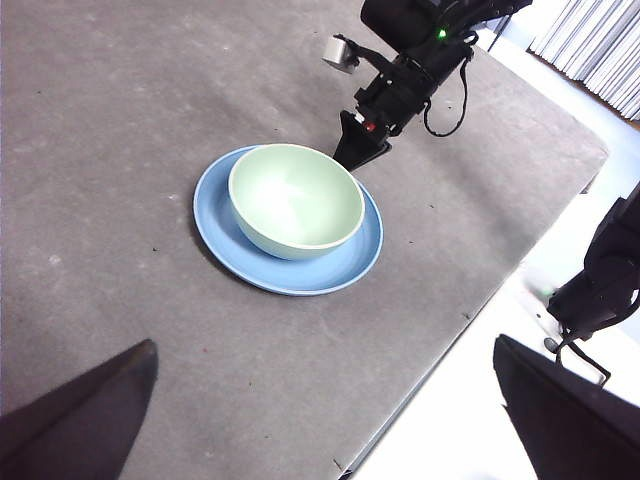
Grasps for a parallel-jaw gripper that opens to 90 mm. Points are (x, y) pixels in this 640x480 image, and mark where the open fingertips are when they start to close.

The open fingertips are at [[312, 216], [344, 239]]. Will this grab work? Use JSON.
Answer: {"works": false, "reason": "too_narrow"}

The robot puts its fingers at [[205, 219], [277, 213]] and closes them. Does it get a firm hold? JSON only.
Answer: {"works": true}

